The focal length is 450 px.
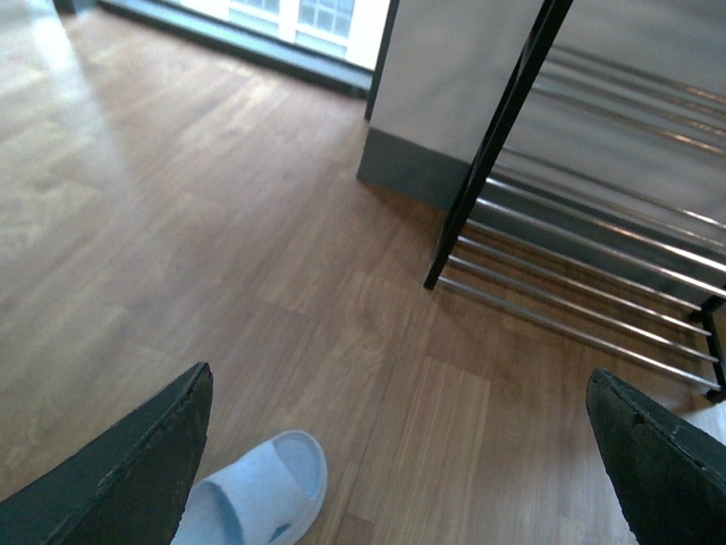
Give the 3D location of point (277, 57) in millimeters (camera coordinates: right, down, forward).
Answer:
(-241, -618, 1260)

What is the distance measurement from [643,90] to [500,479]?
1.817ft

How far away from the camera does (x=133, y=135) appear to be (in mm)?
921

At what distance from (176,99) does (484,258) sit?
2.622 ft

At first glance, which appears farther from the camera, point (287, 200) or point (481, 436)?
point (287, 200)

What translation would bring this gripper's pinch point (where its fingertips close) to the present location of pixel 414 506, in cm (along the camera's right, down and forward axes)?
(5.4, 25.2, 43.8)

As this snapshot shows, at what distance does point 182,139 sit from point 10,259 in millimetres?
411

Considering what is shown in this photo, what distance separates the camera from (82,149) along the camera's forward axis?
2.831 feet

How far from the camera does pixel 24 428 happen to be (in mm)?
519

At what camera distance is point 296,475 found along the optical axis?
0.520 meters

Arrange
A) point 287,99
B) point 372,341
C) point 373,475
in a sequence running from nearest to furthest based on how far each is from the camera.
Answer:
point 373,475
point 372,341
point 287,99

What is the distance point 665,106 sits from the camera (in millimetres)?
632

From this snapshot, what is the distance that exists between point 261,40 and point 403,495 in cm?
128.2

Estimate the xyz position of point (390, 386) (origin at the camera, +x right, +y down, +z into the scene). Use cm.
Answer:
(3.9, 15.3, 63.8)

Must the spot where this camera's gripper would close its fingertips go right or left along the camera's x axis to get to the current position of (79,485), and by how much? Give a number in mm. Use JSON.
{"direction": "left", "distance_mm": 48}

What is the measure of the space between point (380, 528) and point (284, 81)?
1.125 meters

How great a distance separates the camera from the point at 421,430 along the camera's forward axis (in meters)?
0.601

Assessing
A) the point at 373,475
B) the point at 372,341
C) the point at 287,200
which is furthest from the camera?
the point at 287,200

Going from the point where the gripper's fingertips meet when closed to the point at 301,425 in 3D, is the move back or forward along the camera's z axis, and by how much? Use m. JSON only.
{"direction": "forward", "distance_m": 0.475}

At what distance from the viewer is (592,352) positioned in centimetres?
74.8

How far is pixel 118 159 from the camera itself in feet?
2.827

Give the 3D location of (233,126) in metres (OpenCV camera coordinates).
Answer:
(-0.296, -0.343, 1.021)

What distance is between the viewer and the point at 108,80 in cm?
105.5

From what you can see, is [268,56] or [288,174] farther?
[268,56]

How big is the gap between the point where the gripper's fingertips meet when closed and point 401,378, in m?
0.564

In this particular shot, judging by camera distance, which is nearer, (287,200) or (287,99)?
(287,200)

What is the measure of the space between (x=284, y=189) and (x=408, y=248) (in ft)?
0.900
